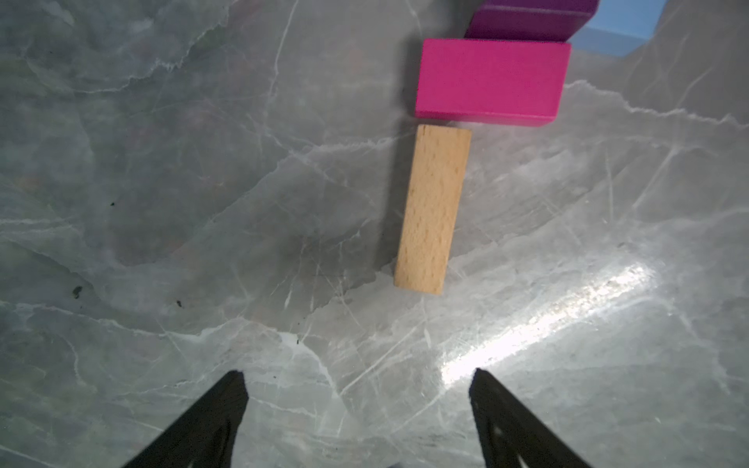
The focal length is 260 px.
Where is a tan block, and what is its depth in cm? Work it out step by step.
Location: (431, 208)
Edges: (405, 204), (457, 213)
Span in pixels = √((457 − 405)² + (213 − 204)²) = 53 px
True span ≈ 2.5 cm
Depth = focal length × true span ÷ span in pixels = 260 × 2.5 ÷ 53 = 12.3 cm
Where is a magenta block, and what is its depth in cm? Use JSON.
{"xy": [490, 79], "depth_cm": 11.5}
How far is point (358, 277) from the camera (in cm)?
15.4
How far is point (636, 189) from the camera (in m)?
0.125
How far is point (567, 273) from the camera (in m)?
0.135
